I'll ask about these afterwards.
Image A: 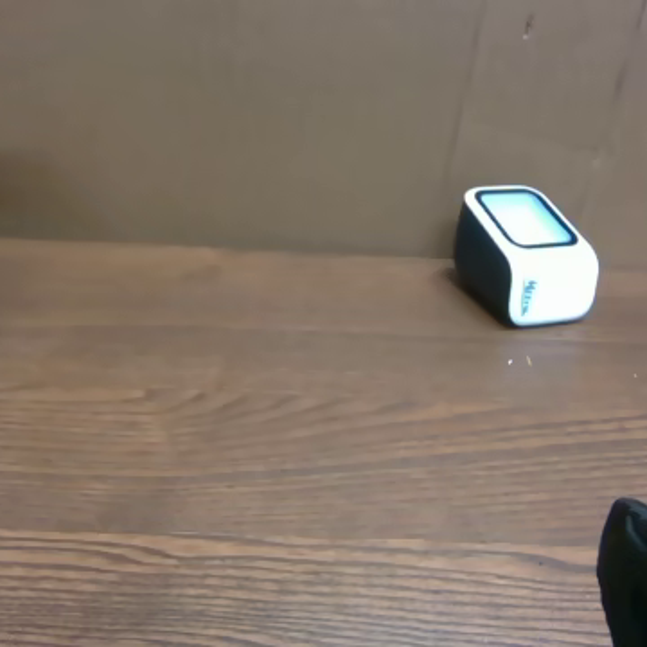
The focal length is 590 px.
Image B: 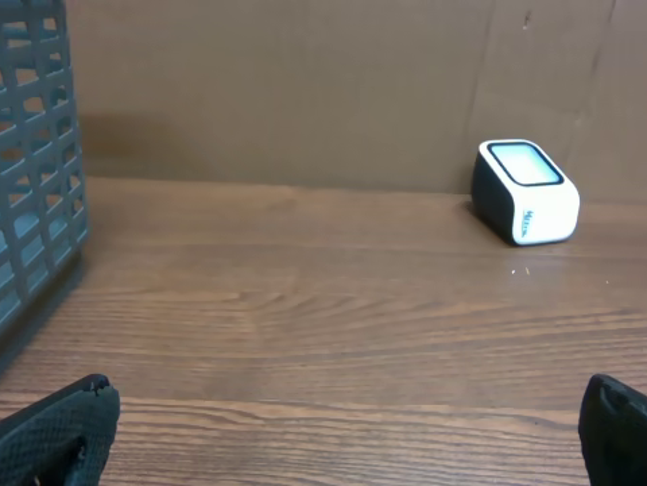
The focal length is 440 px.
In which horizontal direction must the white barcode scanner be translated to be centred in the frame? Left
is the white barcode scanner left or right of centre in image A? Right
